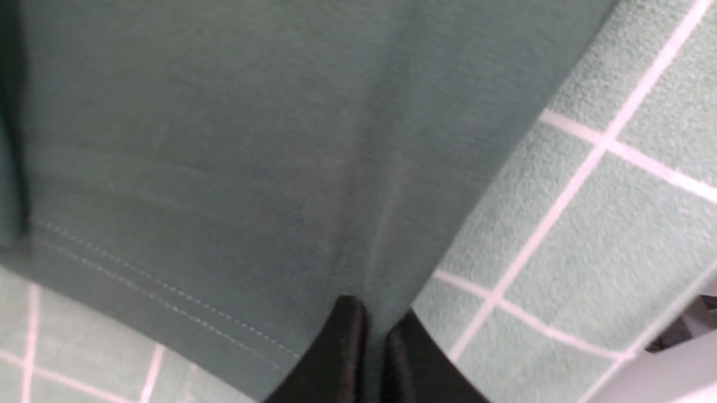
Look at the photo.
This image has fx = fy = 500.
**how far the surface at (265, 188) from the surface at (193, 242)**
2.7 cm

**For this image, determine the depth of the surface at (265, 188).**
12.3 cm

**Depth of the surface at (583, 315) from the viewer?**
13.4 cm

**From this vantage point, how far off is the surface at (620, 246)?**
12.3 cm

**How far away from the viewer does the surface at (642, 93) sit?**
10.5 cm

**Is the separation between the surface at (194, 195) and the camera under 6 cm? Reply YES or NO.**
NO

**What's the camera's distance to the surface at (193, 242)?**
13.4 cm

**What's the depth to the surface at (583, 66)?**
10.2 cm

